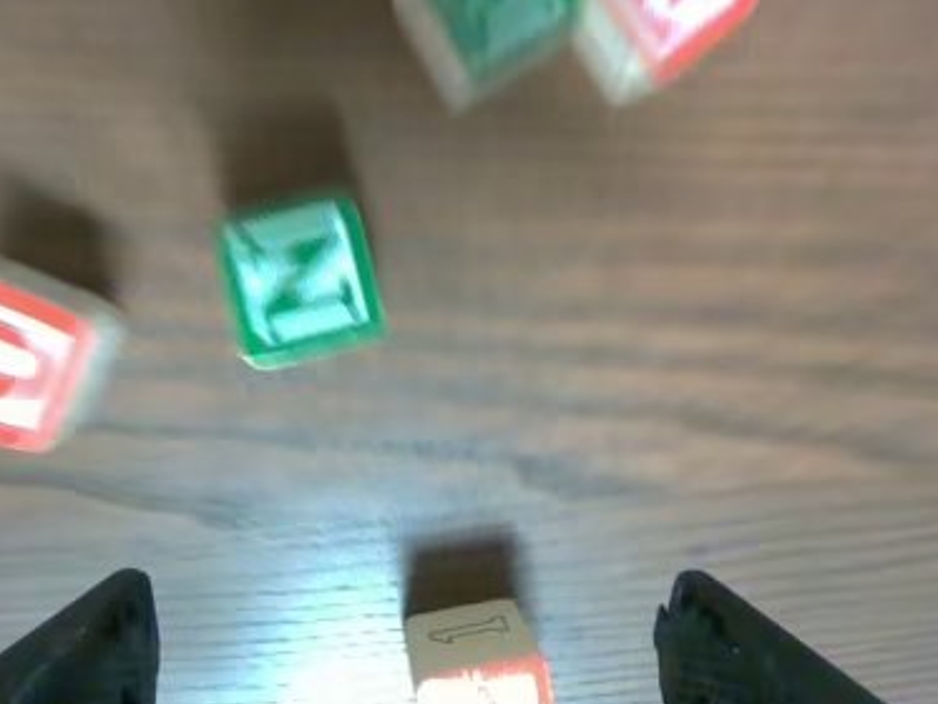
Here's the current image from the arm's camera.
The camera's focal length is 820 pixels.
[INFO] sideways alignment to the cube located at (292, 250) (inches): left by 0.8
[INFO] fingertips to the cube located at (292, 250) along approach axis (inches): 3.3
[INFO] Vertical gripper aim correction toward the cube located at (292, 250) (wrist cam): up
